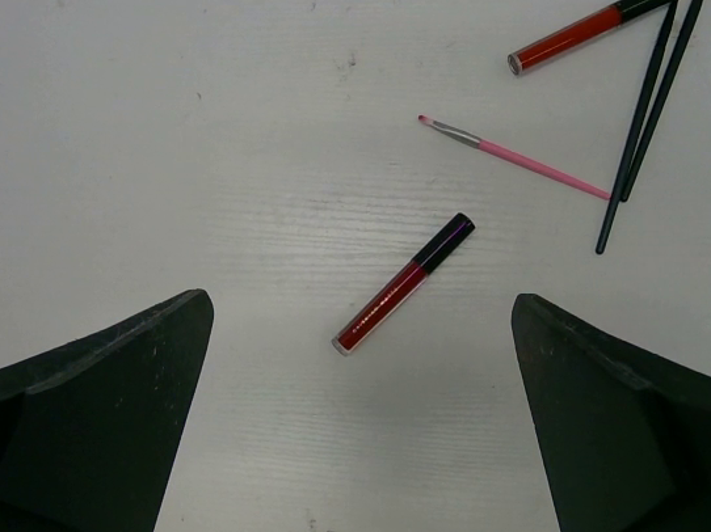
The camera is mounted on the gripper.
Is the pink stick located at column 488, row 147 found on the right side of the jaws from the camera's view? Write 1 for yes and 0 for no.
1
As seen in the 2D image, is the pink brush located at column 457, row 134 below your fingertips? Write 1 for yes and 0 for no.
0
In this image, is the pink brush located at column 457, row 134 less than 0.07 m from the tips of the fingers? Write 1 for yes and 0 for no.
0
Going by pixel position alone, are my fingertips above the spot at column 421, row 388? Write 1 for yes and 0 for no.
1
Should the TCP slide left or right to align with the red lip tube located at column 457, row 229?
right
